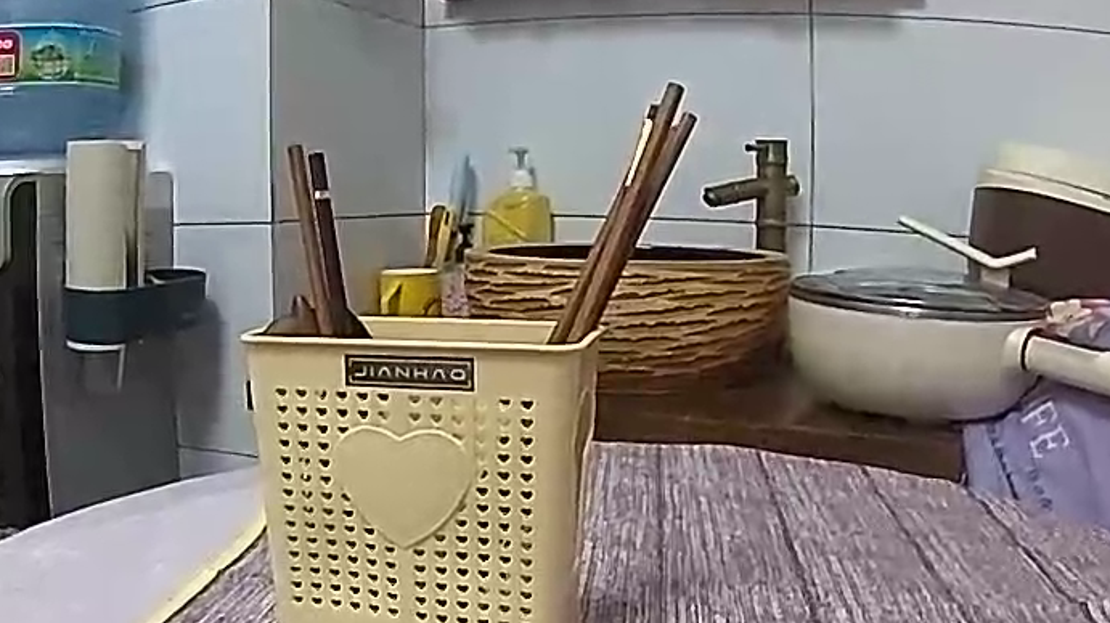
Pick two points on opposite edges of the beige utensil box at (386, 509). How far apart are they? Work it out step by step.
Physical size ≈ 13.3 cm
Opposite edges: (268, 505), (581, 516)
Size in the image = √((581 - 268)² + (516 - 505)²) = 313 px
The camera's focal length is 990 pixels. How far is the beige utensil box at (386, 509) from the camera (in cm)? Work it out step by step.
Depth = focal length · physical size / size in the image = 990 · 13.3 / 313 = 42.1 cm
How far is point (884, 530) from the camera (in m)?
0.600
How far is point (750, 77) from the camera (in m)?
1.282
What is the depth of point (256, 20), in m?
1.146
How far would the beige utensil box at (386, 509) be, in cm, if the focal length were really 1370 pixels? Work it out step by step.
Depth = focal length · physical size / size in the image = 1370 · 13.3 / 313 = 58.2 cm
